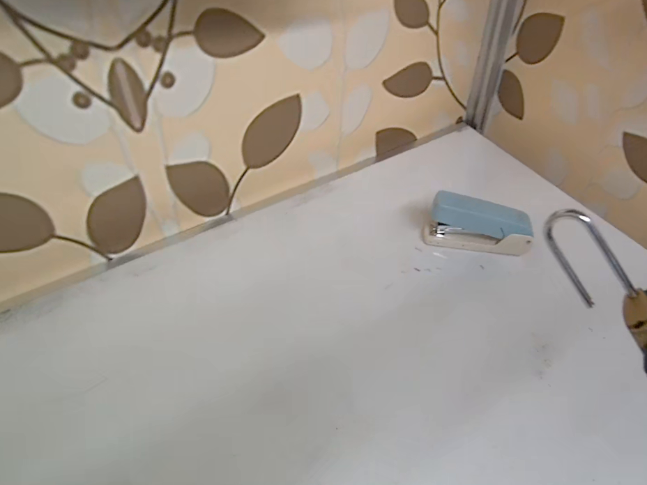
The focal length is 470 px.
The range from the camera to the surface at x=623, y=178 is 709 millimetres.
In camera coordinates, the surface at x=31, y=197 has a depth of 567 millimetres.
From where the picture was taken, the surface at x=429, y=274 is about 605 millimetres away.
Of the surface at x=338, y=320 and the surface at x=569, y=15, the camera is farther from the surface at x=569, y=15.
